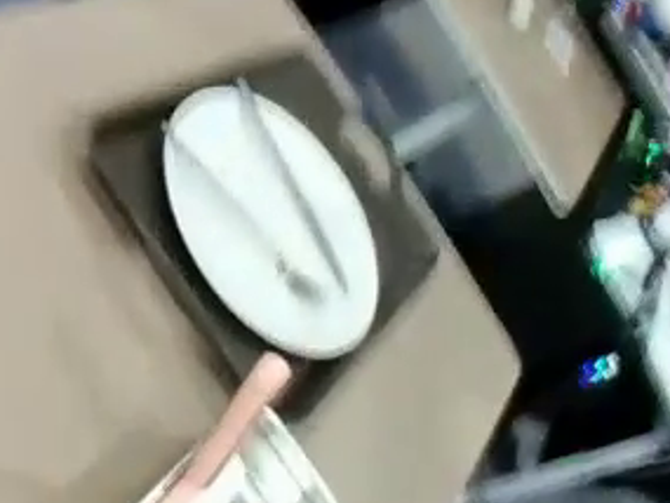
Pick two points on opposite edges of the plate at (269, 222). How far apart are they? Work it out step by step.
Real span: about 26.2 cm
Opposite edges: (188, 97), (355, 347)
Apparent span = sqrt((355 - 188)^2 + (347 - 97)^2) = 301 px
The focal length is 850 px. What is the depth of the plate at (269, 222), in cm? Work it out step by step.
Distance from the camera = focal length * real span / apparent span = 850 * 26.2 / 301 = 74.0 cm
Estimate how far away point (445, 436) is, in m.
0.839
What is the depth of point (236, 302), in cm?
66.5
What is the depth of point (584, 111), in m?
2.271
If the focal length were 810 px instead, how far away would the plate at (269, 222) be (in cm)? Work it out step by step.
Distance from the camera = focal length * real span / apparent span = 810 * 26.2 / 301 = 70.5 cm
